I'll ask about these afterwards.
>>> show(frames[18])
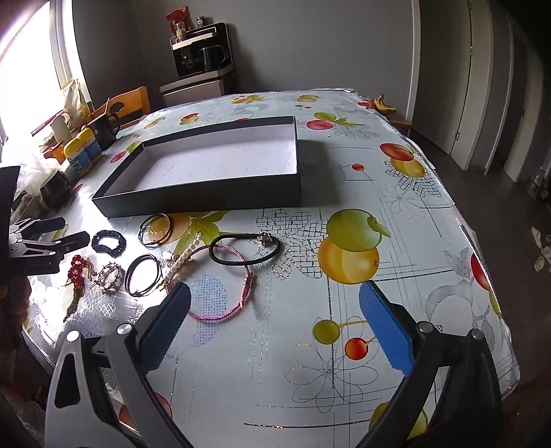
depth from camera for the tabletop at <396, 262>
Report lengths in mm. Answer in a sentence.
In this image, the depth of the tabletop at <396, 262> is roughly 165 mm.
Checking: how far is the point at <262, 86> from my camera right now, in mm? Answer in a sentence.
As far as I can tell, the point at <262, 86> is 1252 mm from the camera.
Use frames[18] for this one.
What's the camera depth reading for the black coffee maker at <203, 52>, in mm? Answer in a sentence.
From where the picture was taken, the black coffee maker at <203, 52> is about 932 mm away.
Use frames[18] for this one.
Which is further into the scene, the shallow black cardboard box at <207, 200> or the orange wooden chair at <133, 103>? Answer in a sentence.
Given the shallow black cardboard box at <207, 200> and the orange wooden chair at <133, 103>, the farther one from the lens is the orange wooden chair.
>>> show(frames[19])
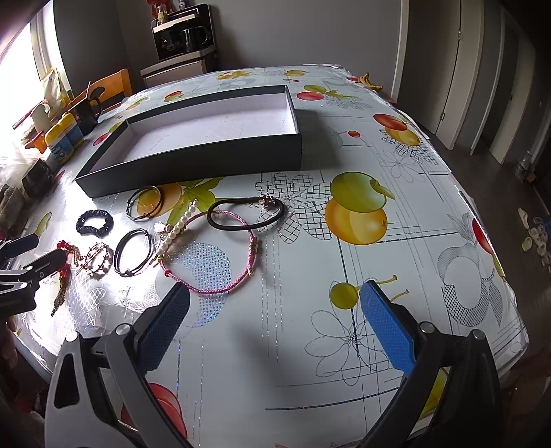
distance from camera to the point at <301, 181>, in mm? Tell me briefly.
The point at <301, 181> is at a depth of 199 mm.
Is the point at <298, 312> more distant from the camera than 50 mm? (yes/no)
yes
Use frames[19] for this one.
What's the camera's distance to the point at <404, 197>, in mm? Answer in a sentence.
In camera coordinates, the point at <404, 197> has a depth of 179 mm.
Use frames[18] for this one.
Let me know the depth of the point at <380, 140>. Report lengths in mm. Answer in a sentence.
The range from the camera to the point at <380, 140> is 316 mm.
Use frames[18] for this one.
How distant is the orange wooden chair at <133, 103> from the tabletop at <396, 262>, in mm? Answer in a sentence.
The actual distance between the tabletop at <396, 262> and the orange wooden chair at <133, 103> is close to 1039 mm.
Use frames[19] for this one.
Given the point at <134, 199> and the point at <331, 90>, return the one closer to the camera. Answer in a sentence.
Depth-wise, of the point at <134, 199> and the point at <331, 90>, the nearer is the point at <134, 199>.
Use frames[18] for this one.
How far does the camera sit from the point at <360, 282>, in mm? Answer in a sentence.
The point at <360, 282> lies at roughly 158 mm from the camera.
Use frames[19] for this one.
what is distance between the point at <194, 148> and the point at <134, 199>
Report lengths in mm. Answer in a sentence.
A straight line from the point at <194, 148> to the point at <134, 199> would be 100 mm long.
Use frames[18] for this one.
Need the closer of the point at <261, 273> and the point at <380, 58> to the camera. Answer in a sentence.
Of the point at <380, 58> and the point at <261, 273>, the one nearer the lens is the point at <261, 273>.
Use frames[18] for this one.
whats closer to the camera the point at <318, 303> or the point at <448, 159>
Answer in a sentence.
Looking at the point at <318, 303> and the point at <448, 159>, the camera sits closer to the point at <318, 303>.
